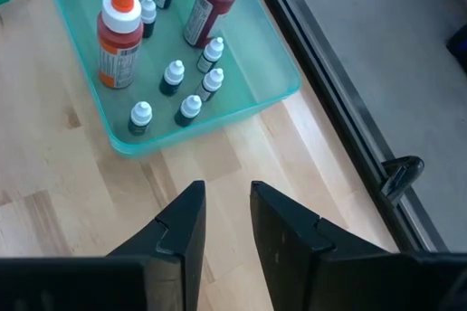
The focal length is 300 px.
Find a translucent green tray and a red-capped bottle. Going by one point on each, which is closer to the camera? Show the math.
Translucent green tray: pixel (262, 75), depth: about 32.6 cm
Red-capped bottle: pixel (210, 0), depth: about 26.9 cm
Depths: 26.9 < 32.6
Answer: red-capped bottle
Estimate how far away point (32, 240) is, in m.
0.230
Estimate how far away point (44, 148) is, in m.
0.254
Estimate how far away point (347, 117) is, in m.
0.357
